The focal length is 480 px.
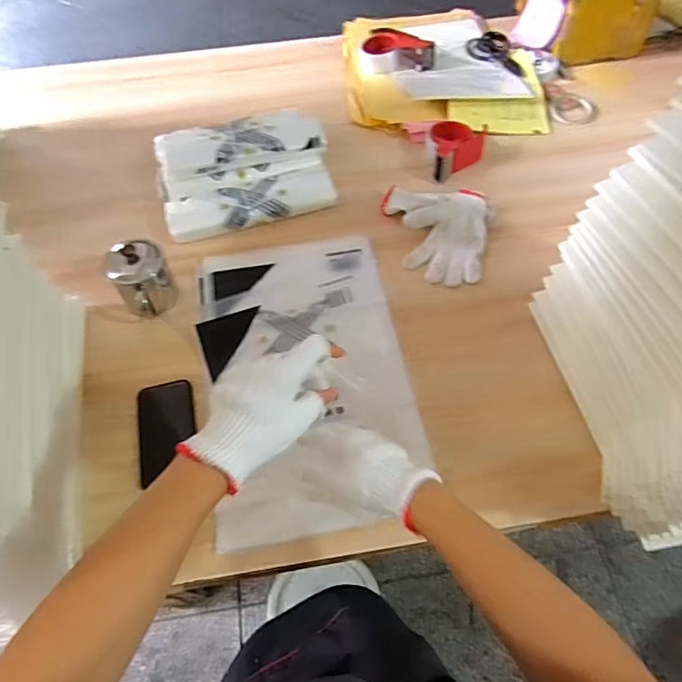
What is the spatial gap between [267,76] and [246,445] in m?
1.10

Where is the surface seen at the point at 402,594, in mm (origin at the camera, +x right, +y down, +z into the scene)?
(169, 698, 1333)

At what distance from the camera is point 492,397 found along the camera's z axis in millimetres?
689

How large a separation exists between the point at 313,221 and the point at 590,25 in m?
0.81

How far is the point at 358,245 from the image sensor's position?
0.84 m

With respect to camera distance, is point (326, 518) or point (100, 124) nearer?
point (326, 518)

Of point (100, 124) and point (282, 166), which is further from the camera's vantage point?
point (100, 124)

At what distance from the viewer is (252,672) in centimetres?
60.5

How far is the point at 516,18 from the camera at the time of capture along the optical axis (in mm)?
1252

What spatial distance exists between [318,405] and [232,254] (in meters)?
0.50

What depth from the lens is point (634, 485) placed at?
0.56m

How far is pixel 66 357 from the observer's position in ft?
2.21

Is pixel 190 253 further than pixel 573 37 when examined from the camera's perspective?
No

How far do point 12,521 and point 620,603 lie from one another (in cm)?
145.6

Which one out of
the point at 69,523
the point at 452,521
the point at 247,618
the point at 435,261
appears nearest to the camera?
the point at 452,521

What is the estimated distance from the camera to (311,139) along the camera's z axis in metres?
0.93

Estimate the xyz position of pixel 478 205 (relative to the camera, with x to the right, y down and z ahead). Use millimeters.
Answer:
(249, -244, 872)

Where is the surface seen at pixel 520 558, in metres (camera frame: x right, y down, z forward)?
(0.144, 0.173, 0.385)

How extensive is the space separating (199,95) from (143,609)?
1152mm

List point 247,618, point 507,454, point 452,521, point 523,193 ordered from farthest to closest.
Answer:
1. point 247,618
2. point 523,193
3. point 507,454
4. point 452,521

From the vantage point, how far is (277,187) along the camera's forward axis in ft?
2.92

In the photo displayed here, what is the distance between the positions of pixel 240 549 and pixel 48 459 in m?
0.24

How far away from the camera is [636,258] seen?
1.676 feet
